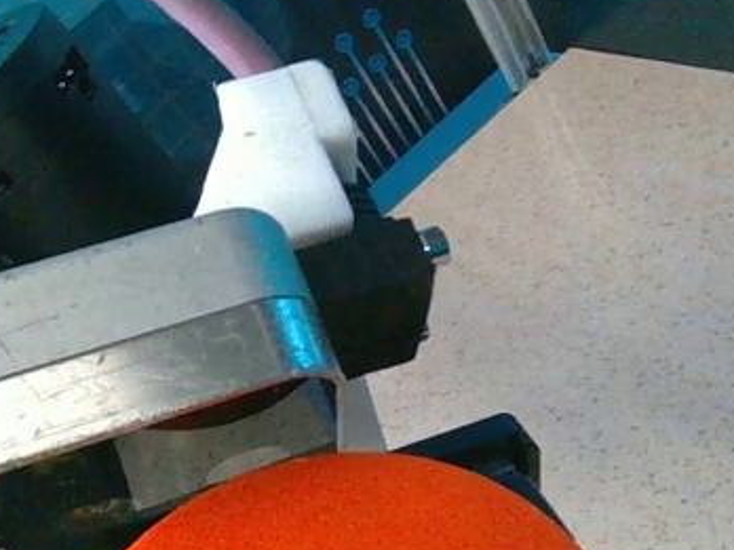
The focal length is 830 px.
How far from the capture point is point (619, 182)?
2.186ft

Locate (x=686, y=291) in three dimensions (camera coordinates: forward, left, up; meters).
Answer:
(0.552, -0.211, -0.012)

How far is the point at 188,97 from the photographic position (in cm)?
76.3

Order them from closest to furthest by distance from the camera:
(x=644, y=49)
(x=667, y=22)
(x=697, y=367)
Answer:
1. (x=697, y=367)
2. (x=667, y=22)
3. (x=644, y=49)

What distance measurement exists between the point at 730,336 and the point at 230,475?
48.2cm

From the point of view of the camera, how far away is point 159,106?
2.471 feet

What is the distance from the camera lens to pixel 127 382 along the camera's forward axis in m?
0.078

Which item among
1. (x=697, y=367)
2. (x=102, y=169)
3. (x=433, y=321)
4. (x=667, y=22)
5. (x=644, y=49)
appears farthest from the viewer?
(x=644, y=49)

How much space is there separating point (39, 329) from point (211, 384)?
18 millimetres

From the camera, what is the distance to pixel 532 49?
889 millimetres

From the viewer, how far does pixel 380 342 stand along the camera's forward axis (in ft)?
0.352

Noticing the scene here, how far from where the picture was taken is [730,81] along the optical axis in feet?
2.239

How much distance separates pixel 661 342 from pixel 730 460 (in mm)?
102

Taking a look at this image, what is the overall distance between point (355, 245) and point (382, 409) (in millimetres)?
529

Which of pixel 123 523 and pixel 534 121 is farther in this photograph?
pixel 534 121

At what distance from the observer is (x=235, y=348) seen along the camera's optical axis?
0.081m

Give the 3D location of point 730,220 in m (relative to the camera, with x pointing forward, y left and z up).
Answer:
(0.578, -0.250, 0.037)

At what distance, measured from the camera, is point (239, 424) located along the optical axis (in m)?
0.087

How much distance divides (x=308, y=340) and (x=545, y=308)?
1.776 feet

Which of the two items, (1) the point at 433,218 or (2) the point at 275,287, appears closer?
(2) the point at 275,287

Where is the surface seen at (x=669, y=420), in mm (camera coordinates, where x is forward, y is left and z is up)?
(489, -180, -87)

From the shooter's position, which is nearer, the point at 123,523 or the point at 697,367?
the point at 123,523

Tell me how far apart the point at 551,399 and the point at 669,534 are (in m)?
0.129
